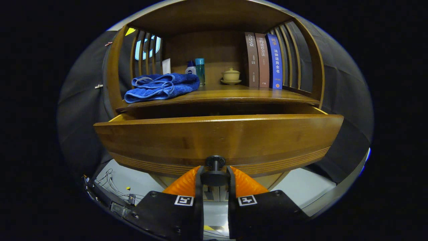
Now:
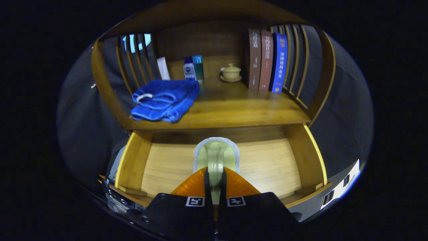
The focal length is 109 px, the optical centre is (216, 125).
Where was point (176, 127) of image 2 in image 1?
[168, 101]
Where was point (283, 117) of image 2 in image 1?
[290, 97]
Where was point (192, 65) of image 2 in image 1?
[194, 67]
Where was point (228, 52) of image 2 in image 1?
[228, 59]
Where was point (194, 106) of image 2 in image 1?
[193, 93]
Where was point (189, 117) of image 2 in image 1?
[185, 96]
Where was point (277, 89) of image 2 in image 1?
[277, 85]
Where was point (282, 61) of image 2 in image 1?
[276, 57]
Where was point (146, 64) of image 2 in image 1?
[152, 62]
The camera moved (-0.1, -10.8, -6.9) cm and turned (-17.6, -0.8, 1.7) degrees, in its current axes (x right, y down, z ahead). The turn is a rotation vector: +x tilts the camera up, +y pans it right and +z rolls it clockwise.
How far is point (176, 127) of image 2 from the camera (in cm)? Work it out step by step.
Same point in image 1: (168, 101)
Lens distortion: too large to triangulate
Depth by eye ≈ 23.5 cm
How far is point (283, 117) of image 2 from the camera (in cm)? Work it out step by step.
Same point in image 1: (290, 97)
Lens distortion: too large to triangulate
Depth by eye ≈ 22.9 cm
